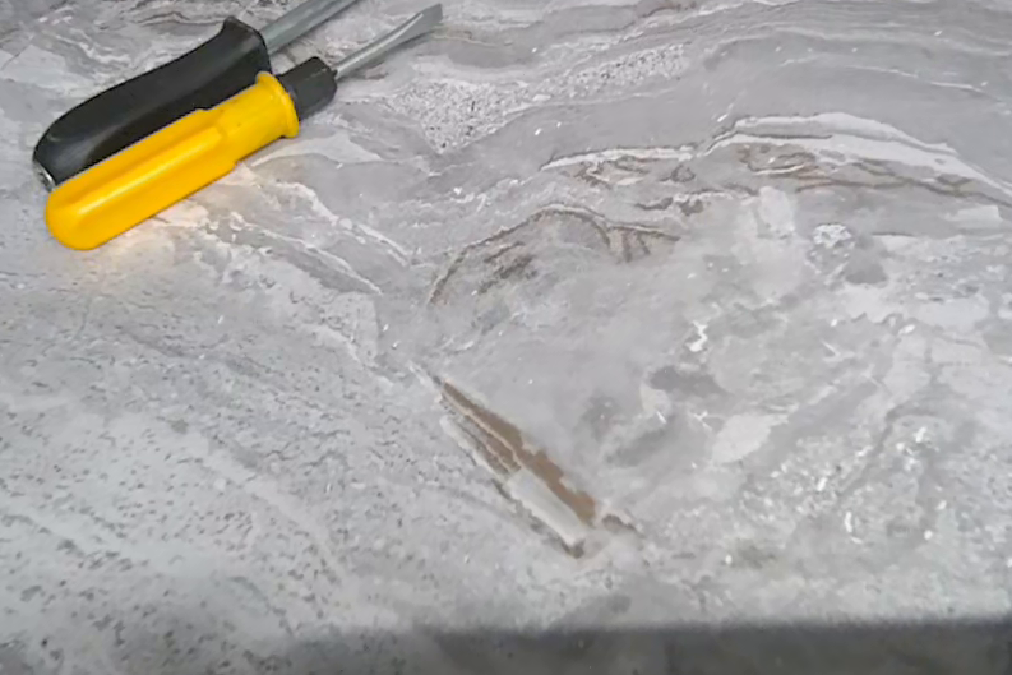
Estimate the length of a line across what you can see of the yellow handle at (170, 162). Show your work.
Real size ≈ 7.5 cm
Opposite edges: (49, 230), (290, 96)
Apparent size = sqrt((290 - 49)^2 + (230 - 96)^2) = 276 px
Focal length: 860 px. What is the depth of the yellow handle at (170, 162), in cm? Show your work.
Distance = focal length * real size / apparent size = 860 * 7.5 / 276 = 23.4 cm
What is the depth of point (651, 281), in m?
0.215
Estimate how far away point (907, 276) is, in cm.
20.9
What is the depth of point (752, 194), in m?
0.231
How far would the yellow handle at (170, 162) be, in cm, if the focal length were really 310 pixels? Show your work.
Distance = focal length * real size / apparent size = 310 * 7.5 / 276 = 8.4 cm
